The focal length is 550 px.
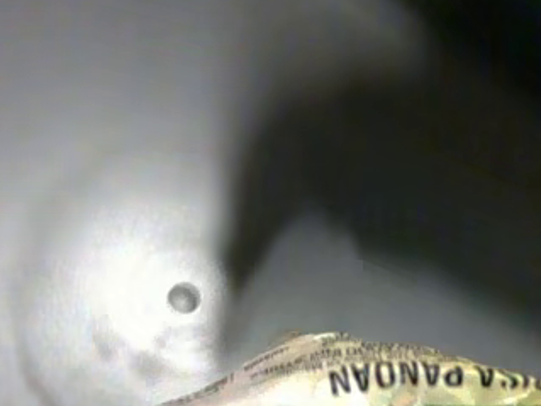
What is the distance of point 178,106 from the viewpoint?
13.2 cm

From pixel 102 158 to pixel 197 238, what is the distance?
2.9cm

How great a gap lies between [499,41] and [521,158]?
0.091ft

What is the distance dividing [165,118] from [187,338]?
0.05 metres

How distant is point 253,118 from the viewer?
13.2 centimetres

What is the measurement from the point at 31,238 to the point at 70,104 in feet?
0.11

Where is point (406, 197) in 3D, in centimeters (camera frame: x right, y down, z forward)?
(3.3, -0.1, 13.2)

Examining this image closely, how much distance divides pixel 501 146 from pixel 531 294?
38 millimetres

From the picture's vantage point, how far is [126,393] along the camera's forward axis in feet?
0.47

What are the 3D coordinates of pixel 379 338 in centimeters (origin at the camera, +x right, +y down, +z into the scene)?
(2.8, 3.5, 13.7)

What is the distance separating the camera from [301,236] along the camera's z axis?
0.14m

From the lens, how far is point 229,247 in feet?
0.45

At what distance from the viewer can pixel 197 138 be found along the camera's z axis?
133mm

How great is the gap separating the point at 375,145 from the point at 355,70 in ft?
0.06

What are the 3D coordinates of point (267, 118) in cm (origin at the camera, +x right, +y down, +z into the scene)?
(-0.1, -2.0, 13.1)

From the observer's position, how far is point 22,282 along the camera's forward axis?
140 millimetres

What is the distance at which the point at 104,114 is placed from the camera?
0.437 feet

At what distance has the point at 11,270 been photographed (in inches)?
5.52
